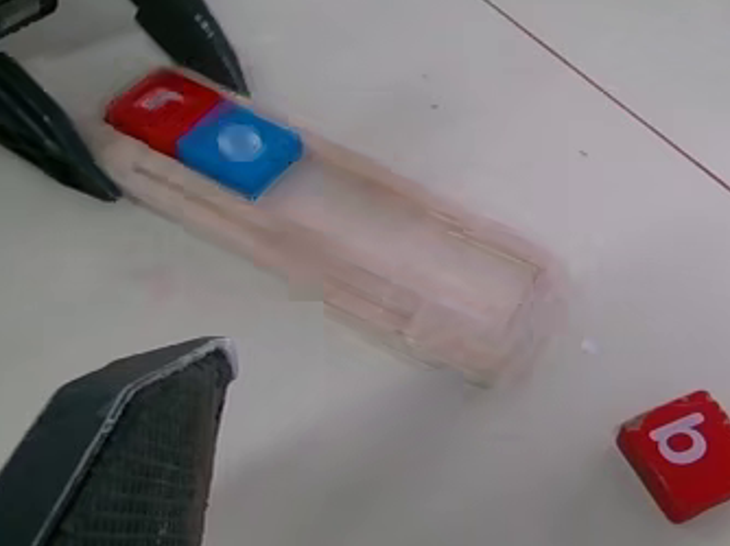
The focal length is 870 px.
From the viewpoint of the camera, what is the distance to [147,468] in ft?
0.25

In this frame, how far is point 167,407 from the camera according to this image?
0.271ft

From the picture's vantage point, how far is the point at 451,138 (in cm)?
30.6

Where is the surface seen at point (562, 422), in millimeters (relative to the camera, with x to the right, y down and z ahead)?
(54, 41, 228)

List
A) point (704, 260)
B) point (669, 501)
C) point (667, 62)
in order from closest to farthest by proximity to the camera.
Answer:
point (669, 501), point (704, 260), point (667, 62)

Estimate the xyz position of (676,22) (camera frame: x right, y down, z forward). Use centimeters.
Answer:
(13.6, -10.9, 37.2)

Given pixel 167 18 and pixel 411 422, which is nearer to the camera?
pixel 411 422

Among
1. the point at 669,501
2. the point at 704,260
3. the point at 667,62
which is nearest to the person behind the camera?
the point at 669,501

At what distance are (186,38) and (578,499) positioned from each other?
0.21 m

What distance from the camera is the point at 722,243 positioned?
27.6cm

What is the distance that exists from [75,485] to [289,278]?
7.68 inches

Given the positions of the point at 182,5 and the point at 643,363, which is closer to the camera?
the point at 643,363

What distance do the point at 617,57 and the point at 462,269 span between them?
141 millimetres

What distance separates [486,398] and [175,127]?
0.14 m

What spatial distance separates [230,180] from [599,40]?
0.17m

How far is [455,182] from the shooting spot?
291 millimetres

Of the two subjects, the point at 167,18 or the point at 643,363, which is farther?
the point at 167,18

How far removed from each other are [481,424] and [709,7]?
0.836 feet

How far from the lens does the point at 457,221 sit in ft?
0.92

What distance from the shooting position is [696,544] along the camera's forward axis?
0.664ft

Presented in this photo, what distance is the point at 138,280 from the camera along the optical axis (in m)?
0.26

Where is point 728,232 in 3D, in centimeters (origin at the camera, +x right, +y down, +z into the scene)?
(12.2, -1.4, 28.0)

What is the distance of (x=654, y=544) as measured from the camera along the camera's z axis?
8.00 inches
